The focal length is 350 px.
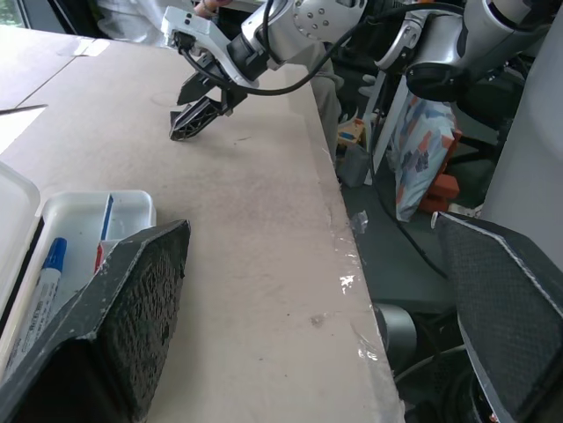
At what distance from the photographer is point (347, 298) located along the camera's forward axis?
27.0cm

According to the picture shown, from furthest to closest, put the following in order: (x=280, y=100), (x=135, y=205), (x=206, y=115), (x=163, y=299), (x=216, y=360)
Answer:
(x=280, y=100)
(x=206, y=115)
(x=135, y=205)
(x=216, y=360)
(x=163, y=299)

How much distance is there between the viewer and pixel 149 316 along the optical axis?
7.1cm

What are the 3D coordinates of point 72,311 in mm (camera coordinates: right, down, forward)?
(-36, 17, 59)

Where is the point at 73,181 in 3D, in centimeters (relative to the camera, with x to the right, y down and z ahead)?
(-20.0, -3.0, 33.0)

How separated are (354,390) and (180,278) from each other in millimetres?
172

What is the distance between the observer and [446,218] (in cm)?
9.7

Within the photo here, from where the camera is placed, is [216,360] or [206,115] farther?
[206,115]

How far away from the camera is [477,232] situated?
0.264ft

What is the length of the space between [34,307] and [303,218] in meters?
0.218

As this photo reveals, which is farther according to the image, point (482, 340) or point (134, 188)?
point (134, 188)

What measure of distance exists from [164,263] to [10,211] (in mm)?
246

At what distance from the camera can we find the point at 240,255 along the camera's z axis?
28.7cm

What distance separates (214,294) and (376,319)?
4.84 inches

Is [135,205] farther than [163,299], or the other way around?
[135,205]

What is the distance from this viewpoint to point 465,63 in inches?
11.96

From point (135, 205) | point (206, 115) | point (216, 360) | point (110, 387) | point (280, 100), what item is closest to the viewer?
point (110, 387)

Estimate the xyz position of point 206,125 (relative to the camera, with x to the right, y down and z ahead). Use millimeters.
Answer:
(-86, -99, 395)

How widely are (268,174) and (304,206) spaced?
0.194 feet

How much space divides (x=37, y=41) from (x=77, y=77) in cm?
16.2

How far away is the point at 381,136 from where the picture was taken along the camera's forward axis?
55.02 inches

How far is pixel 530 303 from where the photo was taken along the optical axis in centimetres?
6.1

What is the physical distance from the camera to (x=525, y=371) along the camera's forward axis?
0.062 meters
